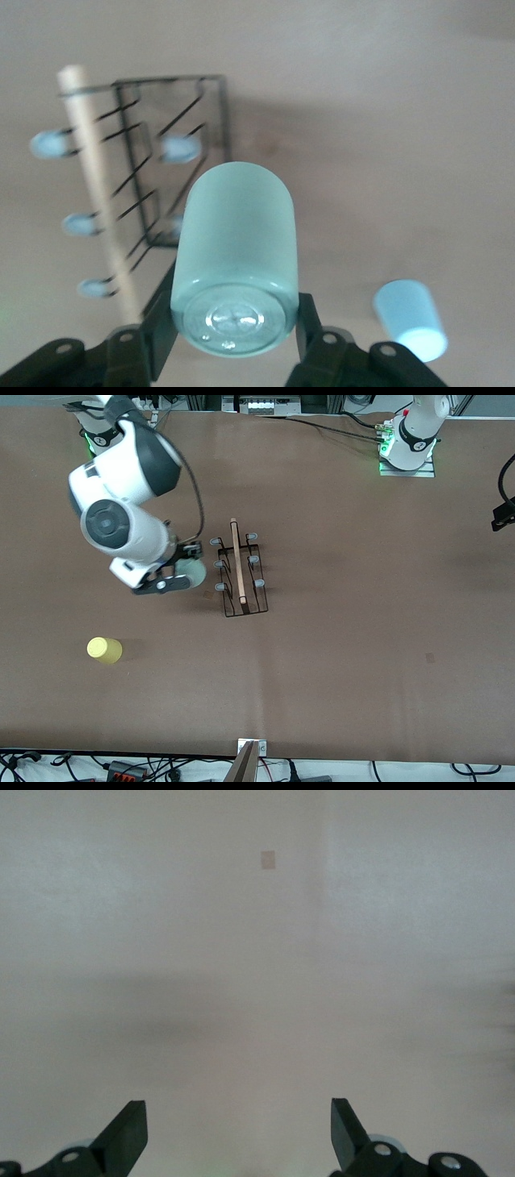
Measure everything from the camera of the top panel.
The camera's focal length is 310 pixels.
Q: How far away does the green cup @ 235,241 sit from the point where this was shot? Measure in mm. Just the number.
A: 143
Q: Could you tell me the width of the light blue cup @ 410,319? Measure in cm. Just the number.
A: 7.2
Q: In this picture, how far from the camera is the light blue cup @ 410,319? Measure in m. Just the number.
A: 0.379
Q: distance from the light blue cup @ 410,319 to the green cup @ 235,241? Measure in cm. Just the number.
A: 33.5
